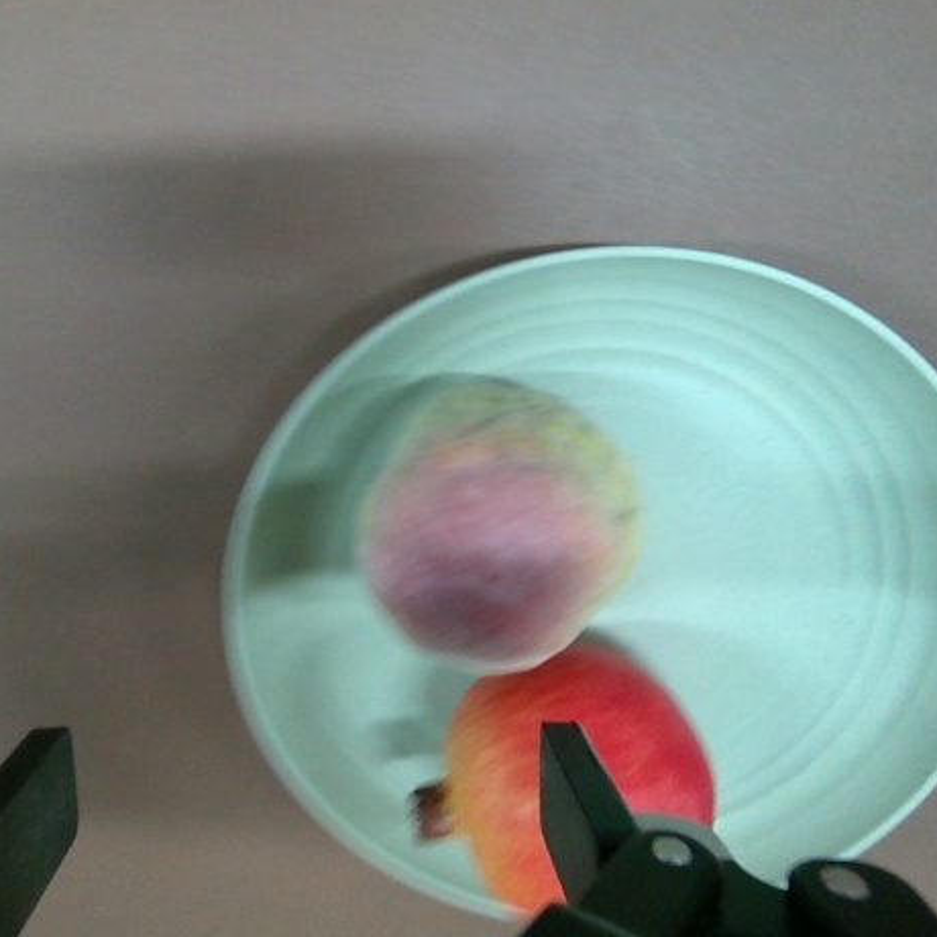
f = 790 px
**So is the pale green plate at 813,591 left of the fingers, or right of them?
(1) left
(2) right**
2

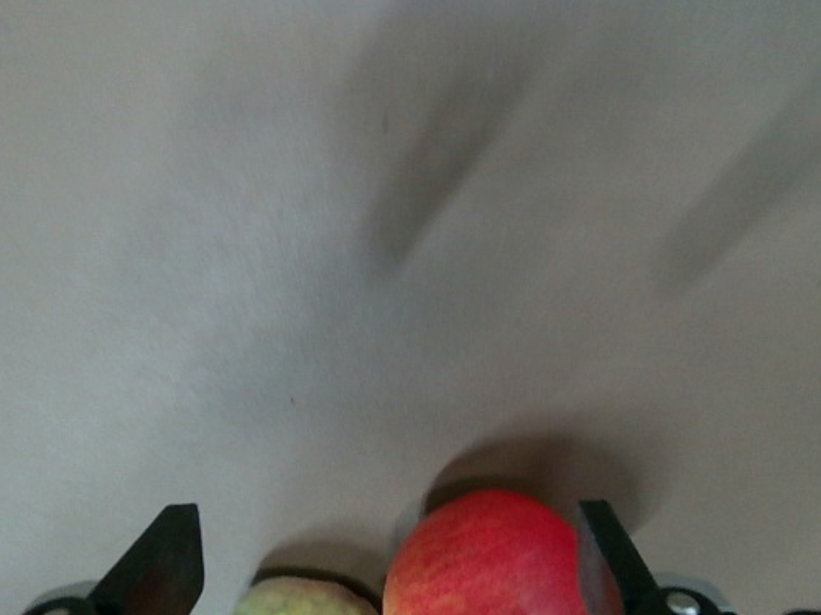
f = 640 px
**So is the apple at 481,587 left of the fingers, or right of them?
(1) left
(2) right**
2

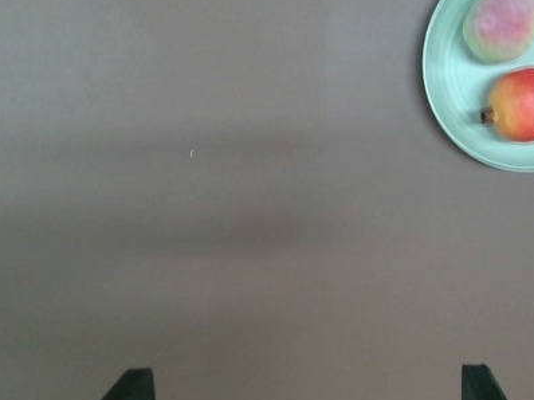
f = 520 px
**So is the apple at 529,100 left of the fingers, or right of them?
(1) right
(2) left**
1

